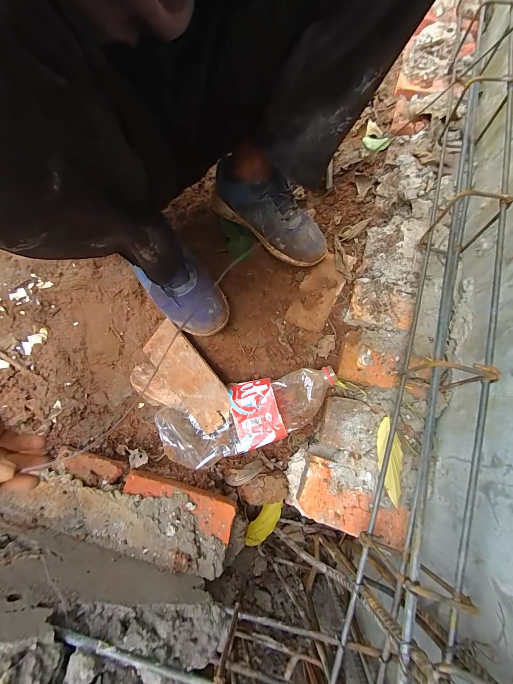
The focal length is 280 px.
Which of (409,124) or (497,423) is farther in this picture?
(409,124)

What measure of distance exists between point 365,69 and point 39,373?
0.619 m

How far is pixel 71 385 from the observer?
0.483 metres

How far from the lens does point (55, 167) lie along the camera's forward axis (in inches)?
5.46

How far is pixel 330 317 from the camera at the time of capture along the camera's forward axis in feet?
1.635

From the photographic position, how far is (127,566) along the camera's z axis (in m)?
0.337

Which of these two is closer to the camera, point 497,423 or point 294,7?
point 294,7

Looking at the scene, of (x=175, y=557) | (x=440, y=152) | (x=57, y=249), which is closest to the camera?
(x=57, y=249)

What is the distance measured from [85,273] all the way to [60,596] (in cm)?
46.4

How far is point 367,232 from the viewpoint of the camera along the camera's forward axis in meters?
0.521

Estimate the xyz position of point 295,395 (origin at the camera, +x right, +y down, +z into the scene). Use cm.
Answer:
(5.9, 8.3, 42.6)

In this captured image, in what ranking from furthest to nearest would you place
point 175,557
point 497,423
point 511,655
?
1. point 175,557
2. point 497,423
3. point 511,655

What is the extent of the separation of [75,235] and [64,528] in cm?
37.9

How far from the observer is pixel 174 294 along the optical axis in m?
0.443

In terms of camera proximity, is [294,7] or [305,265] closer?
[294,7]

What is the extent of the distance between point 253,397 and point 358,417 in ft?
0.527

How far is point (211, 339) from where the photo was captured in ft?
1.640

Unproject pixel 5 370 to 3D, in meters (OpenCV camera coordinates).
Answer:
(-0.433, 0.049, 0.478)

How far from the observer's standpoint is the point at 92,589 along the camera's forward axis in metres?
0.291

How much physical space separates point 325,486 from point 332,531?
0.789ft

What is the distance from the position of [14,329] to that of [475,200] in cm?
85.3

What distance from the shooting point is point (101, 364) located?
498mm

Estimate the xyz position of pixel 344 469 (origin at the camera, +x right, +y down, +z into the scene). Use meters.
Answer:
(0.124, 0.181, 0.391)
